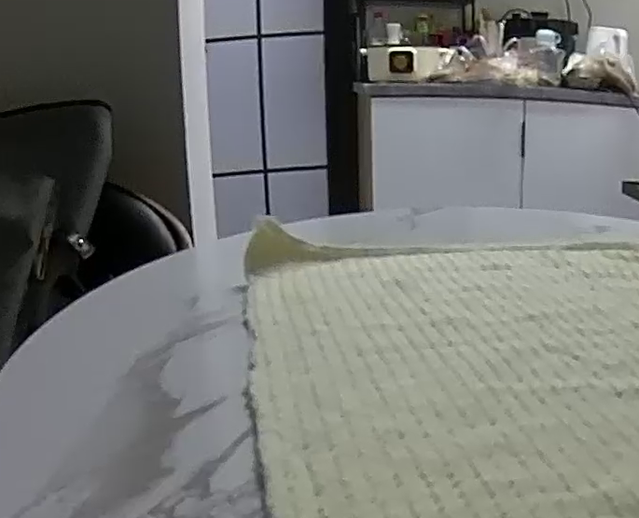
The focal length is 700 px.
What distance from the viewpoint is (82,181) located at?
2.513ft

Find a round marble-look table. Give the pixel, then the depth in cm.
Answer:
(106, 453), 23.3 cm

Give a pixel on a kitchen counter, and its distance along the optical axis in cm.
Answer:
[497,92], 206.1 cm

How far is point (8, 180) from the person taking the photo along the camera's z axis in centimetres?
73.4

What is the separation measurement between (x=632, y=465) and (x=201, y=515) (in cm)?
13.9

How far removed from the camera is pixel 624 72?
2.04 metres

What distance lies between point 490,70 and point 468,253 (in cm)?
181.5

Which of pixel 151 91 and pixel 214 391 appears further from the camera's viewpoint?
pixel 151 91

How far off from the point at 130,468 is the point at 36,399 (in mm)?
84

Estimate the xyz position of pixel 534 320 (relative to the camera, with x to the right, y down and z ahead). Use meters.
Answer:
(0.106, 0.029, 0.328)

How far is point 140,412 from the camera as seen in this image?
0.857 feet

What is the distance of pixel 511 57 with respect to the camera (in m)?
2.11

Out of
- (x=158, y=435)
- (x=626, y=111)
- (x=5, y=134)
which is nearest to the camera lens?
(x=158, y=435)

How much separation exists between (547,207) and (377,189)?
56.0cm

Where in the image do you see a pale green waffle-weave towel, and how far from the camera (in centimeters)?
(526, 415), 23.9 centimeters

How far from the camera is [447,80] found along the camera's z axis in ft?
6.93

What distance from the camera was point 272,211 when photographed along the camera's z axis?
8.941 ft

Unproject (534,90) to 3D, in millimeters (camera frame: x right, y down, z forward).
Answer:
(648, -550, 2053)

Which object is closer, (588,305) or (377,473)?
(377,473)

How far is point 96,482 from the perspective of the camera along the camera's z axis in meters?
0.21
